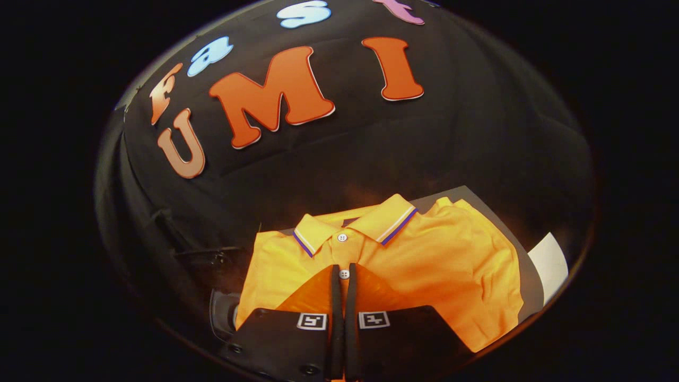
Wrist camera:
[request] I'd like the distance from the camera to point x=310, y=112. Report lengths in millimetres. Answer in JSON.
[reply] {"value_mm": 495}
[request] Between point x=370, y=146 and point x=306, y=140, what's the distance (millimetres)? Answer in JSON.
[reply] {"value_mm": 227}
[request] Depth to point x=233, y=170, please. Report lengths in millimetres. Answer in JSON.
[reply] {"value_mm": 583}
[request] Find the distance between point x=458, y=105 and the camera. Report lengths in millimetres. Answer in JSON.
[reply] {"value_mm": 493}
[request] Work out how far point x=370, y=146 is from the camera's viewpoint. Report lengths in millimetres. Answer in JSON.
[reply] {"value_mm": 590}
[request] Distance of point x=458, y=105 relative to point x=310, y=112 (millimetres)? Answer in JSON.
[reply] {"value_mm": 602}
